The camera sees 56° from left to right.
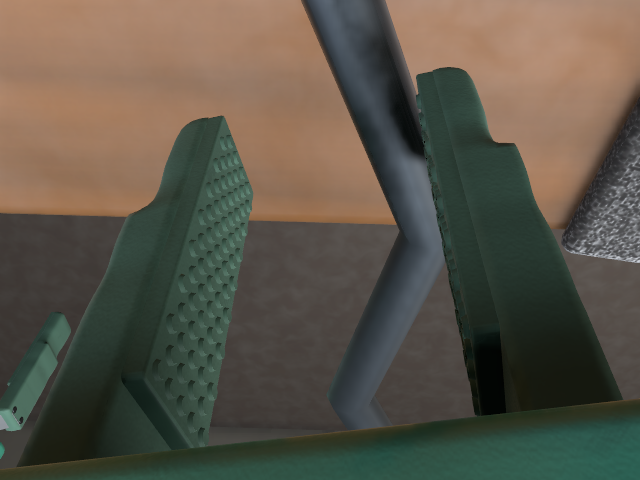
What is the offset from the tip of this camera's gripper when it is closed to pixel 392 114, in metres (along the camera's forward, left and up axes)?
(-0.015, -0.013, -0.003)

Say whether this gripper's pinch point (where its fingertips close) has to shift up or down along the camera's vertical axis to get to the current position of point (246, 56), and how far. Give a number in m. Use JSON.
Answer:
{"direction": "up", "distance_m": 0.053}

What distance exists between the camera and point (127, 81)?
0.282 meters

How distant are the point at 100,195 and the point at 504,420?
0.309 metres

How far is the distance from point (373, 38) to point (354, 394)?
11.6 cm

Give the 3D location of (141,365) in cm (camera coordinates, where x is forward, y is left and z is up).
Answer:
(7.9, 2.3, -1.6)

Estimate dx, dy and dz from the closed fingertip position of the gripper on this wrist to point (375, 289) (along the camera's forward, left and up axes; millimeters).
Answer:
(28, -13, -44)

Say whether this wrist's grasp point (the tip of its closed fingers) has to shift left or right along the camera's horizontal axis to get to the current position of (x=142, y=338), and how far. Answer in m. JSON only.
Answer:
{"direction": "left", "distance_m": 0.027}

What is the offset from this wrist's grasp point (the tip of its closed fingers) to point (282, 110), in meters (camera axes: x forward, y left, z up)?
(0.146, 0.020, 0.032)

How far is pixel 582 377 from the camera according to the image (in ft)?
0.203

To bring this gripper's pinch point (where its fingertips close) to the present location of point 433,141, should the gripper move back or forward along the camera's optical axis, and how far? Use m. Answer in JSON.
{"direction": "back", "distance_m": 0.040}

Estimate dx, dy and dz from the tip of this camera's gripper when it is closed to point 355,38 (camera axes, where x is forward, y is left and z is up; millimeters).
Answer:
(-27, -5, 9)

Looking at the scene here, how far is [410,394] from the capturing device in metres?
1.663

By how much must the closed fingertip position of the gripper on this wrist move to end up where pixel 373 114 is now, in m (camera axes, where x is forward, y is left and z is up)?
(-0.015, -0.009, -0.003)

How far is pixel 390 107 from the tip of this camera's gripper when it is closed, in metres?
0.021

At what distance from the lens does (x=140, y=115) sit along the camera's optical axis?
0.293m

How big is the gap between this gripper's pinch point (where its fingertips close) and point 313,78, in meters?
0.142

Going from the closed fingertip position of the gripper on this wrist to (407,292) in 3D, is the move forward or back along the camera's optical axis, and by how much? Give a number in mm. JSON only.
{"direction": "forward", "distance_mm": 19}

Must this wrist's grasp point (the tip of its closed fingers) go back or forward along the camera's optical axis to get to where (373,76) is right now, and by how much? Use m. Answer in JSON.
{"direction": "back", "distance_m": 0.021}

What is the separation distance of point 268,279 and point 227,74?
1.129 meters
